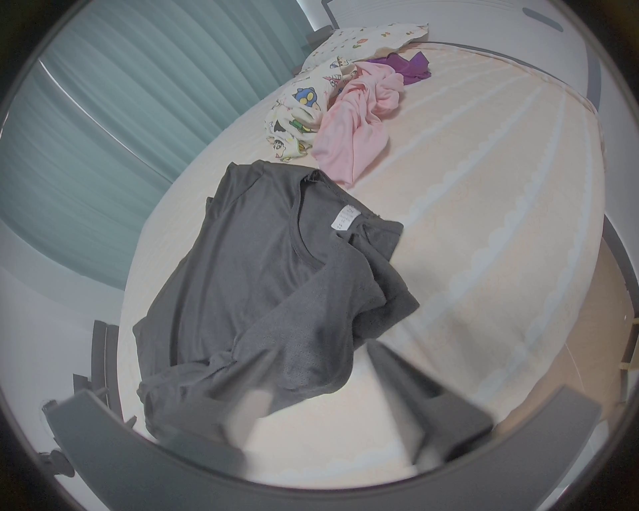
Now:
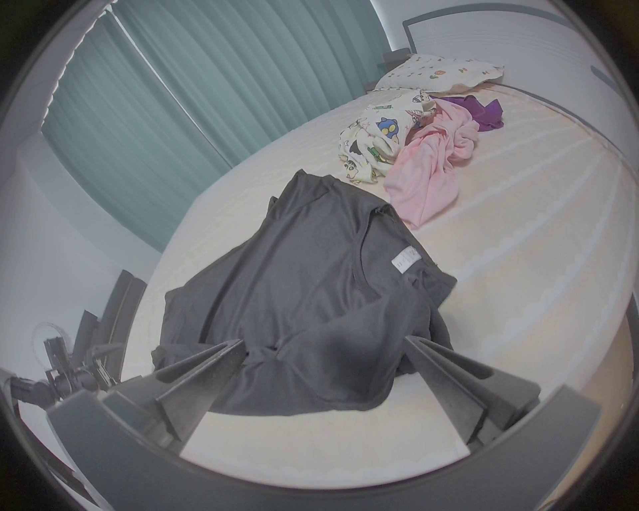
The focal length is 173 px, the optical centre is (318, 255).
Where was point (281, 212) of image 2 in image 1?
[218, 210]
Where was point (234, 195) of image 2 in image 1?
[177, 209]
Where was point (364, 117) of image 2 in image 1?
[283, 94]
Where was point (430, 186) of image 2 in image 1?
[355, 139]
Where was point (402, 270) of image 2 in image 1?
[343, 231]
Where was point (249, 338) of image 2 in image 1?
[211, 346]
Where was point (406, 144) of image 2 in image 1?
[328, 108]
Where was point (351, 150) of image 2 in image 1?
[276, 129]
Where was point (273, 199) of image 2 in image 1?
[209, 199]
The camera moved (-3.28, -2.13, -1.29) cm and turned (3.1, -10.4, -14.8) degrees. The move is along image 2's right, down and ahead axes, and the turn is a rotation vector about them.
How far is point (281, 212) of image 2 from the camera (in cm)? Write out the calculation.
In image 1: (218, 210)
Lens distortion: too large to triangulate
Depth: about 35.0 cm
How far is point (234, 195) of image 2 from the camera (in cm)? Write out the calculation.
In image 1: (177, 209)
Lens distortion: too large to triangulate
Depth: about 64.0 cm
